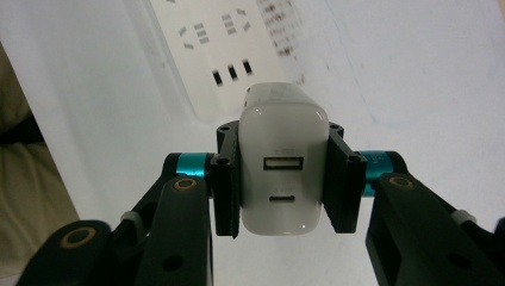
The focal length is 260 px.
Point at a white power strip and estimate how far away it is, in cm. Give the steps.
Pixel: (222, 50)
Edge pixels: (175, 62), (265, 26)
Size in the image = sqrt((265 - 175)^2 + (62 - 26)^2) = 97 px
True size: about 8.5 cm
Distance from the camera = focal length * true size / size in the image = 260 * 8.5 / 97 = 22.8 cm
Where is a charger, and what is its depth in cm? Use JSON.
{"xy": [282, 125], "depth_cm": 8.9}
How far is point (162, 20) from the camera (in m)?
0.217
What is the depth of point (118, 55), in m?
0.238
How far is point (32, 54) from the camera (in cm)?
22.7
